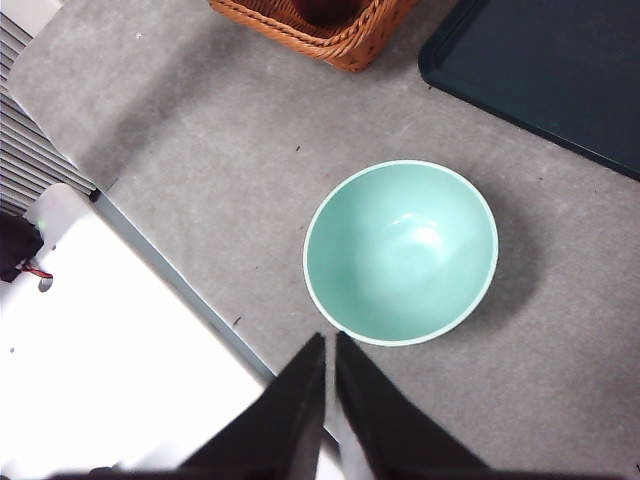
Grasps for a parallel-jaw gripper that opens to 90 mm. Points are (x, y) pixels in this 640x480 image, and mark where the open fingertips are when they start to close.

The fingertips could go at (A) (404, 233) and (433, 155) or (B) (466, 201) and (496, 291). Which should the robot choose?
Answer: A

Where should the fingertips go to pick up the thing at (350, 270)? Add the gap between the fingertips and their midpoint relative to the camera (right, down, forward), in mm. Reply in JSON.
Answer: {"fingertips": [[399, 241], [414, 157]], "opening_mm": 65, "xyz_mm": [55, -28, 314]}

